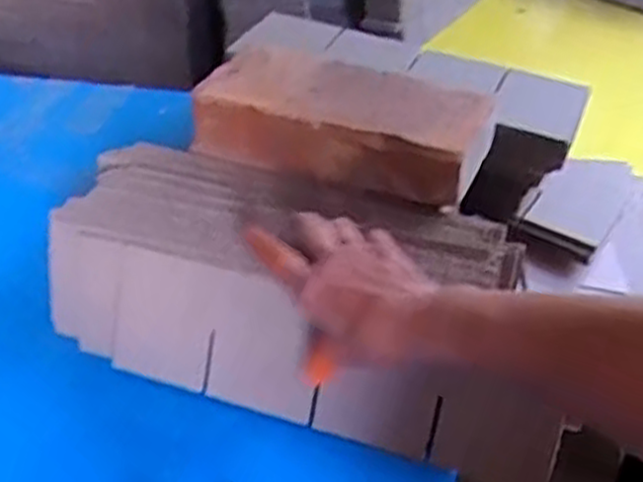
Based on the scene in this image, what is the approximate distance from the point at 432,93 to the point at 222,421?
12.89 inches

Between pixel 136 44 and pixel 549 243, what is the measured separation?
120.5cm

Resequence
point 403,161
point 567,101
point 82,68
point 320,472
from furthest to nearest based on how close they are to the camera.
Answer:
1. point 82,68
2. point 567,101
3. point 403,161
4. point 320,472

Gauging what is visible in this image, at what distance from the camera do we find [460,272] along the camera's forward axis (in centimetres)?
58.6

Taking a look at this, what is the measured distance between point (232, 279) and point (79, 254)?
14.1 cm

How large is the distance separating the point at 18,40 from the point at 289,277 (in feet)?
4.83

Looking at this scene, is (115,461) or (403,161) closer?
(115,461)

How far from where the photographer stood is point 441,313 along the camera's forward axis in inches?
17.80

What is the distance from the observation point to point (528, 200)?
0.77 metres

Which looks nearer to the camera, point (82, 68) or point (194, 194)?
point (194, 194)

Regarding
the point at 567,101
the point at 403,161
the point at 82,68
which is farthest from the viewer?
the point at 82,68

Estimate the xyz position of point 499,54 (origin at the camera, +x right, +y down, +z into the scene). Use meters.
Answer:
(0.374, -0.392, 1.664)

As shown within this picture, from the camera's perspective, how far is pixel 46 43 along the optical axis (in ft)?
5.72

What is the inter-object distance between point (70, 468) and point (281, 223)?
233 mm

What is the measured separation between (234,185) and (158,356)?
0.543ft

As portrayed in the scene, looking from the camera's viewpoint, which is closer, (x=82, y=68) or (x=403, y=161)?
(x=403, y=161)

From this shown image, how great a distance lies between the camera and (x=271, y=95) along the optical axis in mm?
689

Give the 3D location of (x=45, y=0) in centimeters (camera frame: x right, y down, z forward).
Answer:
(-58.2, -50.8, 167.3)

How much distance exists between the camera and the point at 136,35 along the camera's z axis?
5.557 feet

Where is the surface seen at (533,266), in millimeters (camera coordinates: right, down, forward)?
(204, 24, 762)

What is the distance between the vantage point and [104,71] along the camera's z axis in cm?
173.1

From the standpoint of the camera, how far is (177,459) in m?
0.56

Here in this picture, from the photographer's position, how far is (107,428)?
589 mm
